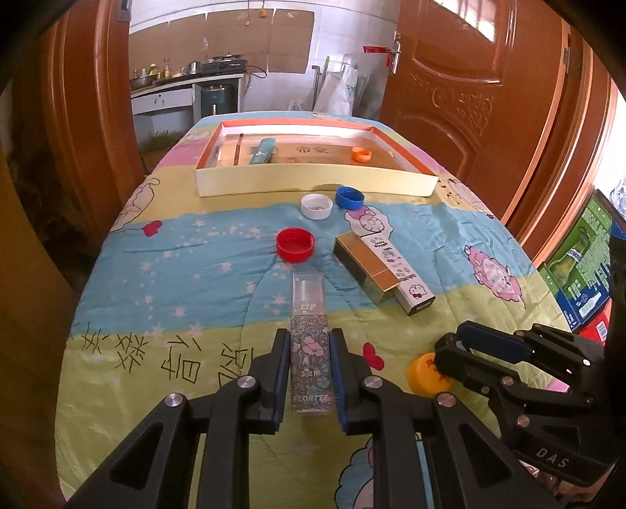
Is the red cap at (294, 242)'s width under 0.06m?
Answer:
Yep
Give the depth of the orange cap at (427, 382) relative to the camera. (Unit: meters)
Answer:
0.120
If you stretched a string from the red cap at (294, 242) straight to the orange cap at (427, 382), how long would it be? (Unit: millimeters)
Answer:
141
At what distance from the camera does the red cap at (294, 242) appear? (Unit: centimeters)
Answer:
19.3
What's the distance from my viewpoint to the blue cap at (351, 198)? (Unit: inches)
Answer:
9.9
